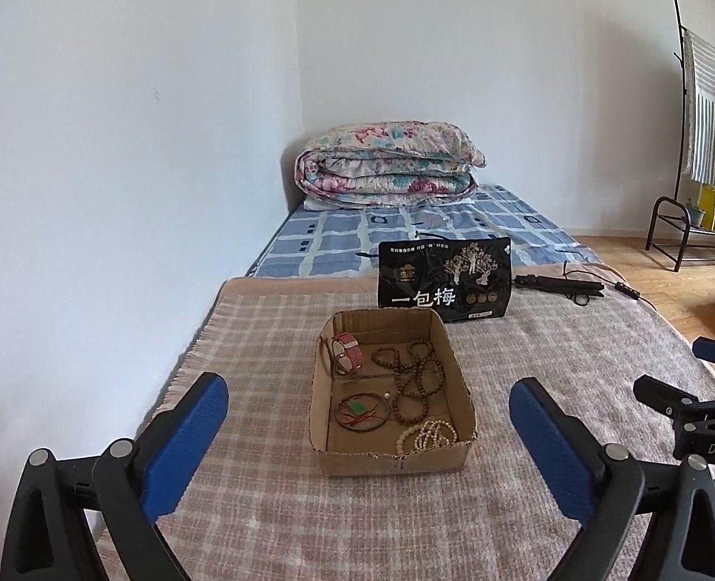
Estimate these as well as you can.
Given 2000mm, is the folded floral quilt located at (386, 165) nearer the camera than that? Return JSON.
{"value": true}

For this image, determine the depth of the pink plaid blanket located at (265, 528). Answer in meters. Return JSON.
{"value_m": 0.282}

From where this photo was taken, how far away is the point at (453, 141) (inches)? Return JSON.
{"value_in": 45.4}

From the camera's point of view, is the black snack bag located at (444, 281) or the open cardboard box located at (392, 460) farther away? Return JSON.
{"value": "black snack bag"}

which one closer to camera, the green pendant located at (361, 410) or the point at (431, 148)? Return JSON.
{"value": "green pendant located at (361, 410)"}

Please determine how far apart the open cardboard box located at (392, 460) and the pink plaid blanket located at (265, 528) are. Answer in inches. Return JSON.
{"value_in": 6.2}

